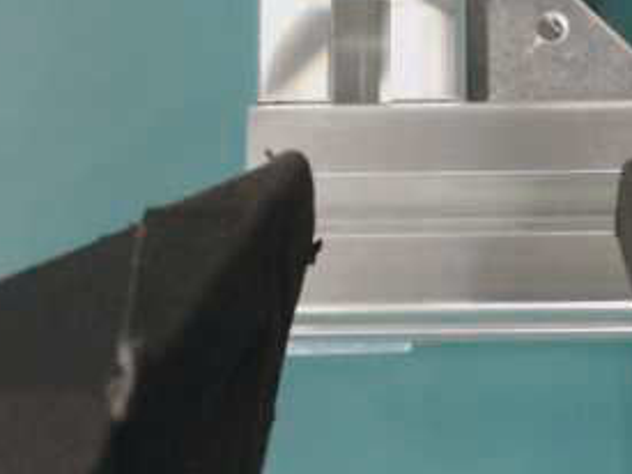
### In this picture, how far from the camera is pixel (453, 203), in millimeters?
around 205 millimeters

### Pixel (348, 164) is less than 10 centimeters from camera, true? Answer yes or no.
no

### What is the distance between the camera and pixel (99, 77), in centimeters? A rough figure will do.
around 25 centimeters

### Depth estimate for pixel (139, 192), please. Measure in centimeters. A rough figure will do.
around 24 centimeters

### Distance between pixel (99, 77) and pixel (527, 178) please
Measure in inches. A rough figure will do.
around 3 inches

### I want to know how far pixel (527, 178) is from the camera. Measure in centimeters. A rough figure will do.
around 20 centimeters

